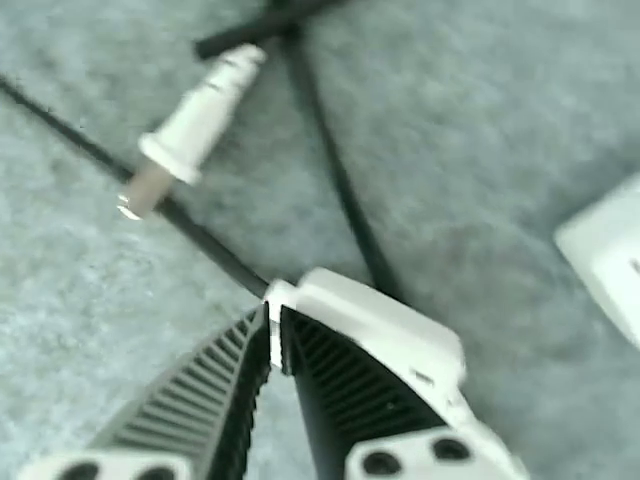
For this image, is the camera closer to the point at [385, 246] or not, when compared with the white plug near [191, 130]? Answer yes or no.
no
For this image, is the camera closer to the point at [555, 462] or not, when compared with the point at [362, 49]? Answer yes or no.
no
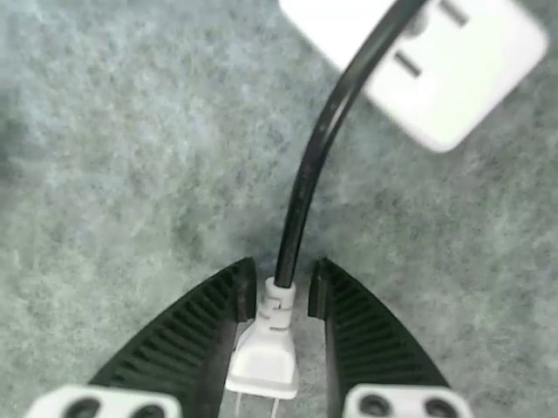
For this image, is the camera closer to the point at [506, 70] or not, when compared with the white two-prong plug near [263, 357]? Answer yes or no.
yes
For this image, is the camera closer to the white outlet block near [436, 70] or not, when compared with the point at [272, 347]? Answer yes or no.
yes
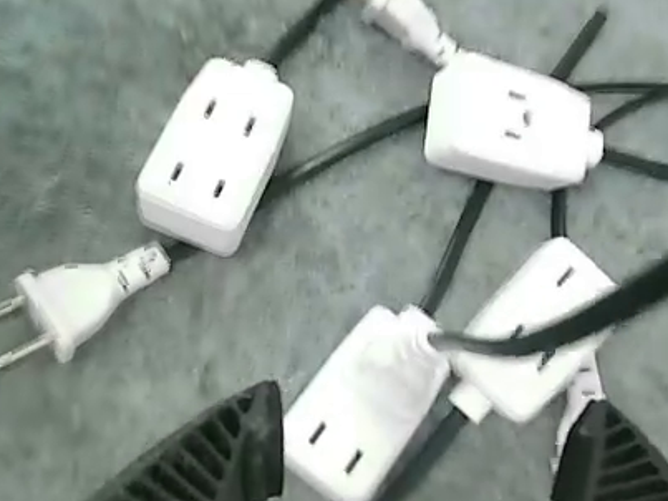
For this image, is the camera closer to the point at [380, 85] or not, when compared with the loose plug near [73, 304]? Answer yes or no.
no
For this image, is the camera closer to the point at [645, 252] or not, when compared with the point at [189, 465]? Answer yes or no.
no
